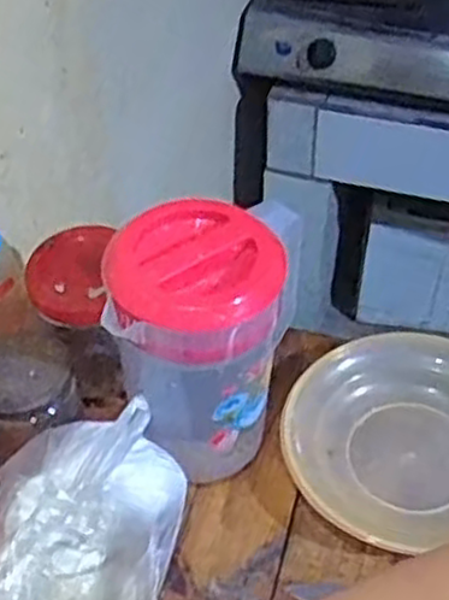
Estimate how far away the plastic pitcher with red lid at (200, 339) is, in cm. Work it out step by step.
Endpoints: (200, 199), (200, 483)
True span: about 22.4 cm
Span in the image = 483 - 199 = 284 px
Focal length: about 850 px
Depth = focal length * true span / span in the image = 850 * 22.4 / 284 = 67.0 cm
